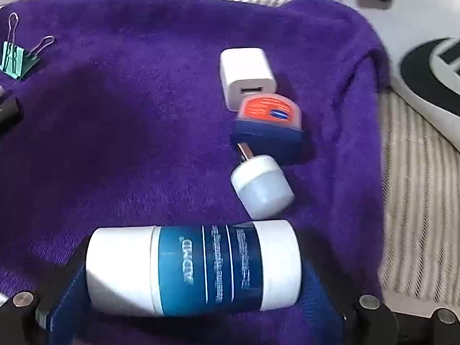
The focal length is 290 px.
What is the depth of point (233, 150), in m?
0.15
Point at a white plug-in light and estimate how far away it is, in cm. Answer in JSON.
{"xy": [260, 185], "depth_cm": 12.2}
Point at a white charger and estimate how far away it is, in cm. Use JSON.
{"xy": [246, 74], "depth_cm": 15.0}
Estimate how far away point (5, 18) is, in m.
0.22
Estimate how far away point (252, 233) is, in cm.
9.2
